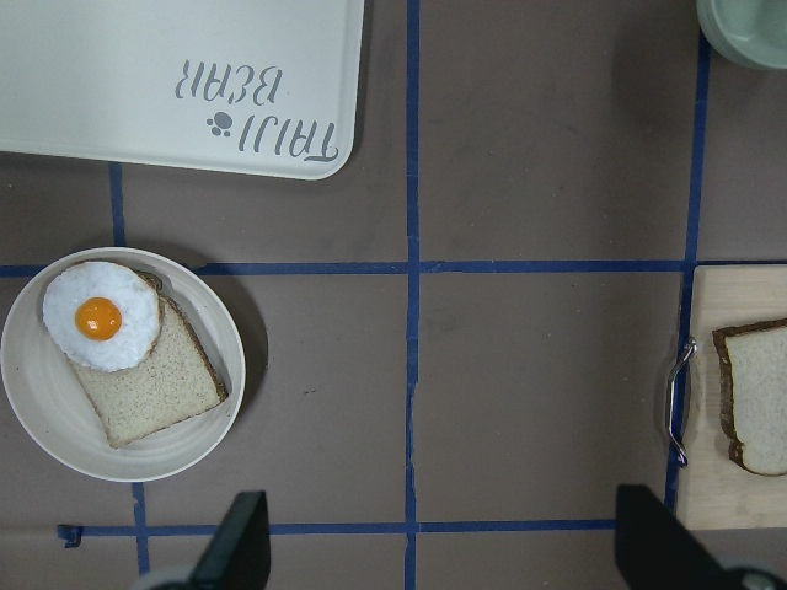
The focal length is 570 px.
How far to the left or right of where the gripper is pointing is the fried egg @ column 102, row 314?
0.245 m left.
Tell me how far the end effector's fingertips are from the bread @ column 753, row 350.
0.431 m.
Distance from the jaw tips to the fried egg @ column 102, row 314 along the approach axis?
0.294 m.
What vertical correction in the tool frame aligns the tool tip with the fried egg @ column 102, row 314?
0.010 m up.
